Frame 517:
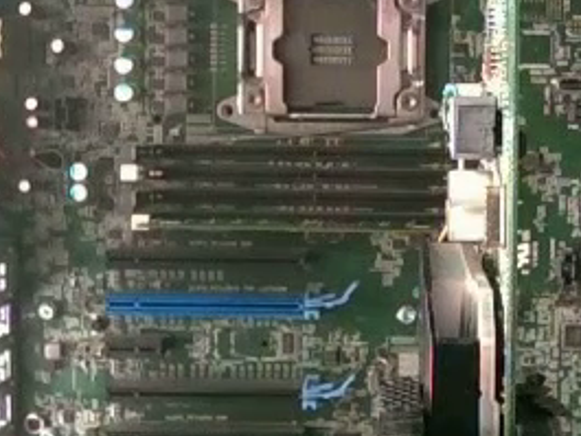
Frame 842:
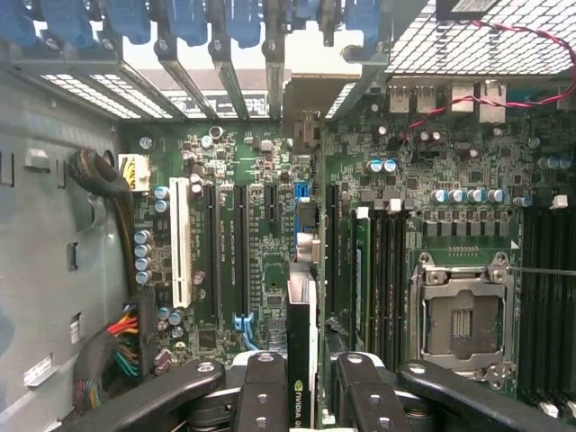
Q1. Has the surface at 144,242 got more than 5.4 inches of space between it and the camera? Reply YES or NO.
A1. YES

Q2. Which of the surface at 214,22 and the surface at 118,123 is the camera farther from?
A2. The surface at 118,123 sits farther back.

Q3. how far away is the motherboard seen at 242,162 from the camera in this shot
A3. That's 9.6 inches.

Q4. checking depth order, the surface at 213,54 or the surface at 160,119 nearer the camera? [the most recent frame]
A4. The surface at 213,54 is nearer.

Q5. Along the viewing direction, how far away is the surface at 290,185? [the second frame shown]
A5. Around 9.6 inches.

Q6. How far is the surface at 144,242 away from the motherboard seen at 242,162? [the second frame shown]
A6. Estimated: 3.4 inches.

